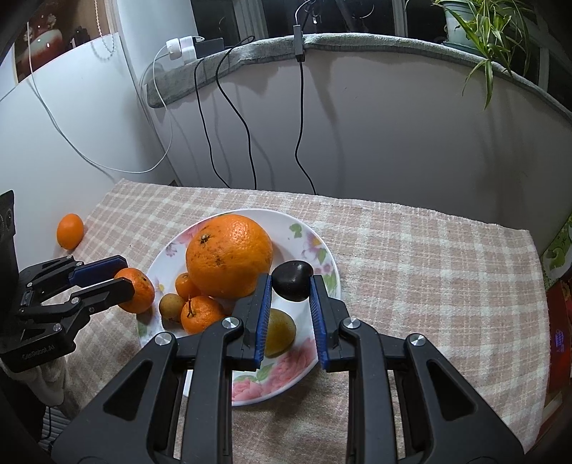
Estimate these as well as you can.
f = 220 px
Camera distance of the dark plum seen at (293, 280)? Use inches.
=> approx. 4.5 inches
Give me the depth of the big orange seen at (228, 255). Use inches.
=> approx. 5.8 inches
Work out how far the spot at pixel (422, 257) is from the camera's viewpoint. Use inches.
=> approx. 7.3 inches
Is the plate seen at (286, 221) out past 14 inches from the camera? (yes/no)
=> no
